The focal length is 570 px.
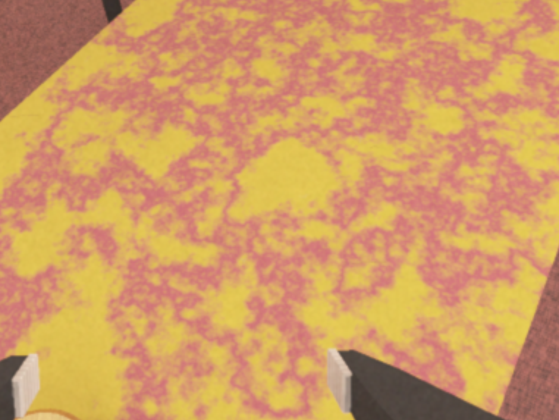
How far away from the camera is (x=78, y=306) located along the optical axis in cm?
44.6

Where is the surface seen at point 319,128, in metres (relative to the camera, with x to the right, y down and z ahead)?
(0.036, -0.079, 0.568)

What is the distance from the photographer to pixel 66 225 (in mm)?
496

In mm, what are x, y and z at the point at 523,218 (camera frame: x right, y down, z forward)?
(192, 7, 502)

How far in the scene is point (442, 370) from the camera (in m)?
0.42

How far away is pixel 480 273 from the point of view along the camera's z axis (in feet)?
1.54

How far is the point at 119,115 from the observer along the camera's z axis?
1.919 feet

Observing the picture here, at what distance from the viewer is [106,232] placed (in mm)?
491

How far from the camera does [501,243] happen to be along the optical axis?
1.597ft

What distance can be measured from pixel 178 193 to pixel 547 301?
0.93 meters

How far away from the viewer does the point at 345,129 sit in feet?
1.86

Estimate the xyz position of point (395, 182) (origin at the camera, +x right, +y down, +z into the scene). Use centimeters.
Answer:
(9.8, -2.4, 52.5)

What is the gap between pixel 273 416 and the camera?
1.303 feet
